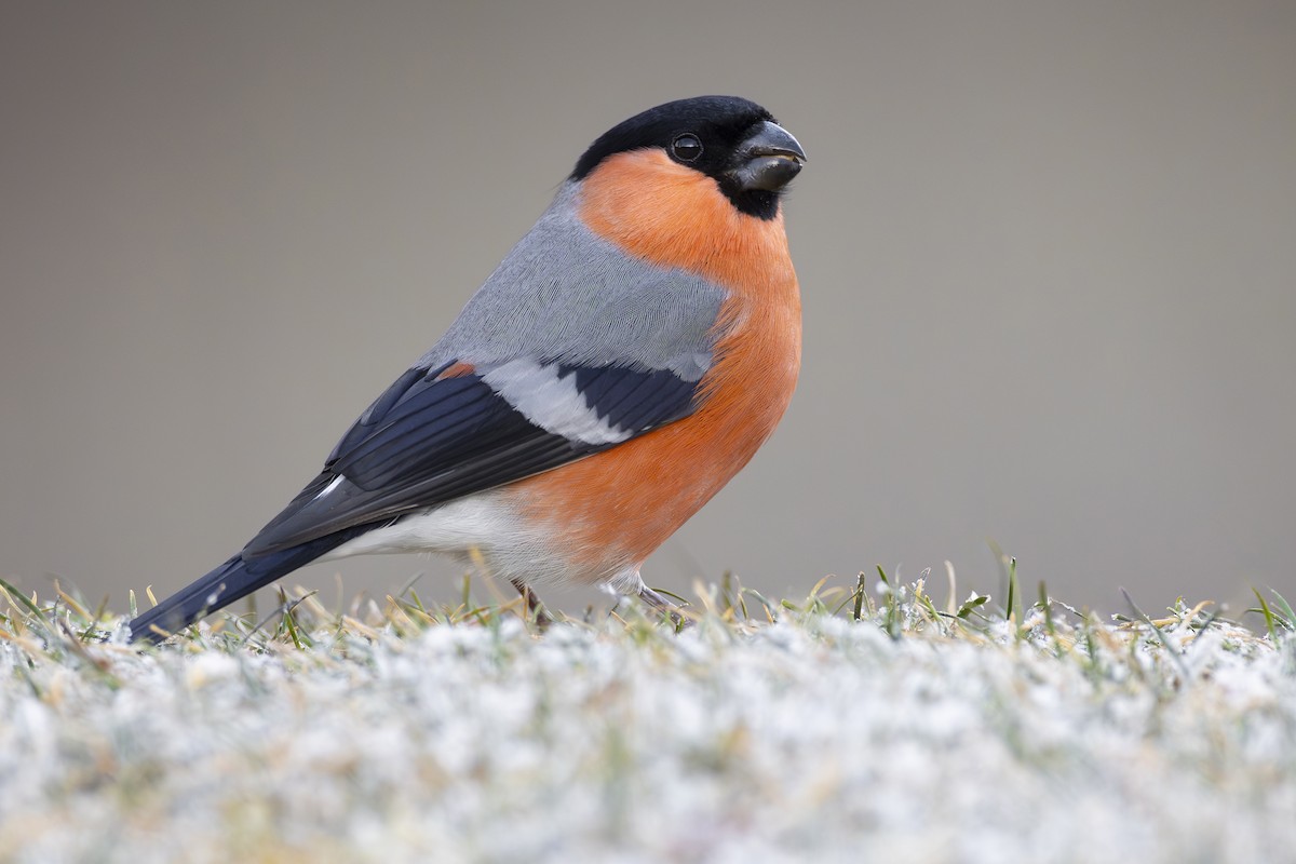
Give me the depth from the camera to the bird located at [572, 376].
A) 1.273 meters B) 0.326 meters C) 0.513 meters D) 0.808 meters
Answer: B) 0.326 meters
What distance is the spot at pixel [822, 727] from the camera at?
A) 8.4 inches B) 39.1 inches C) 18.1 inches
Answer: A) 8.4 inches
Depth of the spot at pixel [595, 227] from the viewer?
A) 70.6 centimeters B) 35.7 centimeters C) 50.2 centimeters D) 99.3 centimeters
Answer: B) 35.7 centimeters
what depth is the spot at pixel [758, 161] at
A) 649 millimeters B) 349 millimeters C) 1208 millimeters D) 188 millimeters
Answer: B) 349 millimeters
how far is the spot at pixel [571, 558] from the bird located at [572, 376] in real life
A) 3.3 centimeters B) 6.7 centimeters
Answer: A) 3.3 centimeters
